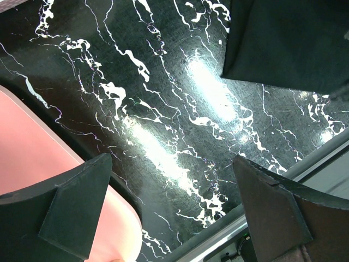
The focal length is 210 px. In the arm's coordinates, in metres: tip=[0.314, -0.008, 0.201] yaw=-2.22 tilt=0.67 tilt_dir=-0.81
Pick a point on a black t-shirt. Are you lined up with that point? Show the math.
Black t-shirt: at (289, 38)
Where the gripper would land if it went straight down: (158, 120)
Error right in the picture: about 0.201 m
Error up in the picture: about 0.129 m
Picture right, in the arm's axes = (cos(yaw), sin(yaw)) = (cos(-2.22), sin(-2.22)) = (-0.605, -0.797)
Picture up, in the arm's axes = (-sin(yaw), cos(yaw)) = (0.797, -0.605)
Move = error right * picture right + error up * picture up = 0.201 * (-0.605, -0.797) + 0.129 * (0.797, -0.605) = (-0.019, -0.238) m
Target = tip + move = (0.314, -0.008) + (-0.019, -0.238) = (0.295, -0.246) m
Distance to move = sqrt((-0.019)^2 + (-0.238)^2) = 0.239 m
Lined up (within 0.02 m)? 0.239 >= 0.02, so no
